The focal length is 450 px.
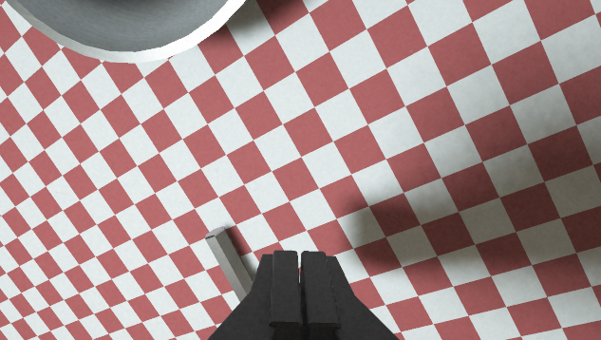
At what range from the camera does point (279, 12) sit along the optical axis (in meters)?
0.14

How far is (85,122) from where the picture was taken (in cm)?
17.5

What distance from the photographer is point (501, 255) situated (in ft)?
0.48

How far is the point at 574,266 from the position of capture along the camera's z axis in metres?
0.14

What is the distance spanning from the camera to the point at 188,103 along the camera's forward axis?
15.9 centimetres

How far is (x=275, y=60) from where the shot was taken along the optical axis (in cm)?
14.4

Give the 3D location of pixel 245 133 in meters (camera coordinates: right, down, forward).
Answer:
(-0.019, -0.013, 0.157)

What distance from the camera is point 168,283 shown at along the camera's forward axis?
194 millimetres

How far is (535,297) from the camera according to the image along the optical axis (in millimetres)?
147

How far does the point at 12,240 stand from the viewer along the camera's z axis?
21.4 centimetres

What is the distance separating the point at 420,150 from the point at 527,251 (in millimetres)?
47

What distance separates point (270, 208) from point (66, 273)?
0.12 m

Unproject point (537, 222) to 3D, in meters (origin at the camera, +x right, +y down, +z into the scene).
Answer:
(0.072, 0.016, 0.139)

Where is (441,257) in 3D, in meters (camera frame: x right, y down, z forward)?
(0.047, 0.030, 0.152)
